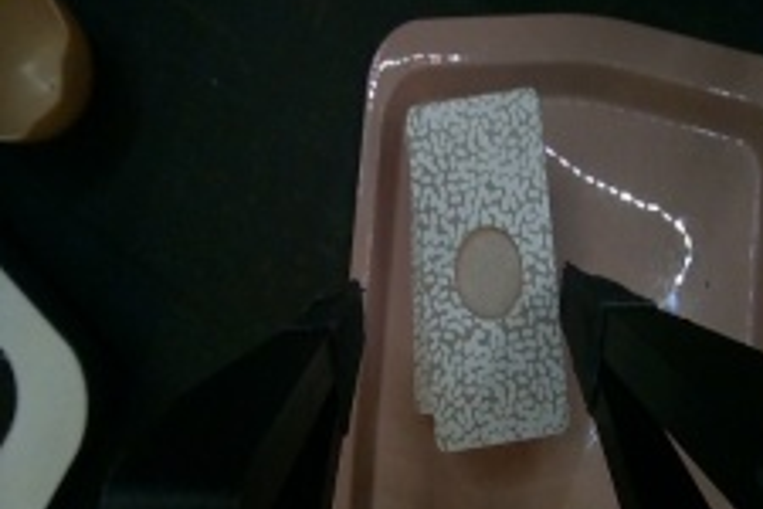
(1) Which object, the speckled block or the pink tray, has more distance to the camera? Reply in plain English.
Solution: It's the pink tray.
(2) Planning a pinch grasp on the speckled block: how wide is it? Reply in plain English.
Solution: 41 mm
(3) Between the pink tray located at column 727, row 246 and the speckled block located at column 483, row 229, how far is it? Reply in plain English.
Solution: My estimate is 98 mm.
